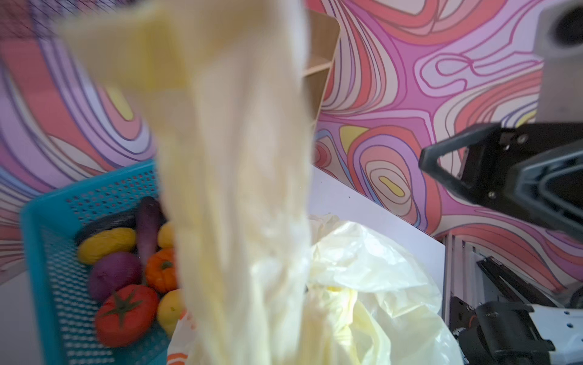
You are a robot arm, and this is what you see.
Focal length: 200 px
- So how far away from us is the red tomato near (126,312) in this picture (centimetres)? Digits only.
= 30
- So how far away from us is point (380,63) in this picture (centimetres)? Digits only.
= 54
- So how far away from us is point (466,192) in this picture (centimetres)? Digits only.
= 18
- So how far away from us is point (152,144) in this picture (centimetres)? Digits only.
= 51
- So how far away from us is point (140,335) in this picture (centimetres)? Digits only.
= 31
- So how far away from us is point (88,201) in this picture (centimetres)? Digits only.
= 40
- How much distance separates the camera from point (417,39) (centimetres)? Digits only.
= 48
